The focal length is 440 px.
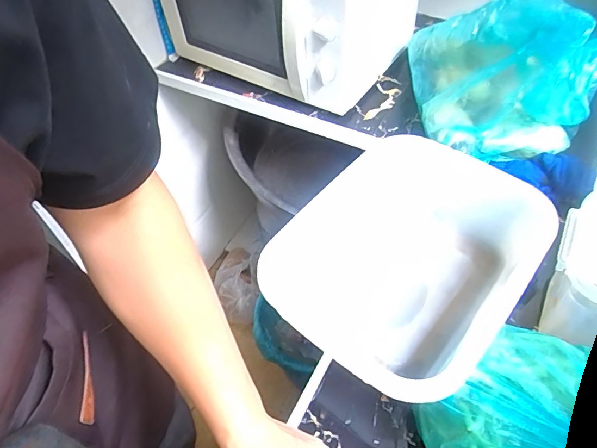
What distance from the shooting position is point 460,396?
14.94 inches

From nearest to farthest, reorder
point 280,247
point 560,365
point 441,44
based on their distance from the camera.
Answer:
point 560,365 → point 280,247 → point 441,44

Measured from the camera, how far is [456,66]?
627mm

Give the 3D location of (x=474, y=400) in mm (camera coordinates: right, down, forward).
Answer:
(150, 151, 371)

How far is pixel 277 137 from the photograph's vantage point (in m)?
1.10

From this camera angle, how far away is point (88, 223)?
1.063 feet

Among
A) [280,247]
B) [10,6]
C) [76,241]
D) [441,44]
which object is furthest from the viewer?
[441,44]

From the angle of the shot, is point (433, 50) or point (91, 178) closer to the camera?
point (91, 178)

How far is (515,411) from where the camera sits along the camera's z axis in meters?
0.35

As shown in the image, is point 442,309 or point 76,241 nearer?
point 76,241

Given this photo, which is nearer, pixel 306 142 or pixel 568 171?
pixel 568 171

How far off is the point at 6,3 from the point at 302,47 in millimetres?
572

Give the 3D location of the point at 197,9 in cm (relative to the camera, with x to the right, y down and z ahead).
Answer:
(-18.1, -38.2, 77.7)

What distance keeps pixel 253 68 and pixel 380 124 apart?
261mm

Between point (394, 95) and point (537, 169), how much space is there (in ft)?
0.91

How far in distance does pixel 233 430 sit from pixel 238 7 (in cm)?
63.9

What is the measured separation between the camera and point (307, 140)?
1093 millimetres

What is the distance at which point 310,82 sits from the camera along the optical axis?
28.93 inches

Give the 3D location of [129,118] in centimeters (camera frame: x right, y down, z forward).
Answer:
(-10.7, -6.6, 27.5)

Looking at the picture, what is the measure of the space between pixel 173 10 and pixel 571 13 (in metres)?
0.66

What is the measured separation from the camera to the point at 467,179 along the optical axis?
0.54 meters

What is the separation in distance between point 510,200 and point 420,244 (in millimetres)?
124

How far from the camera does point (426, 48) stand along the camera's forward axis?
64.6cm
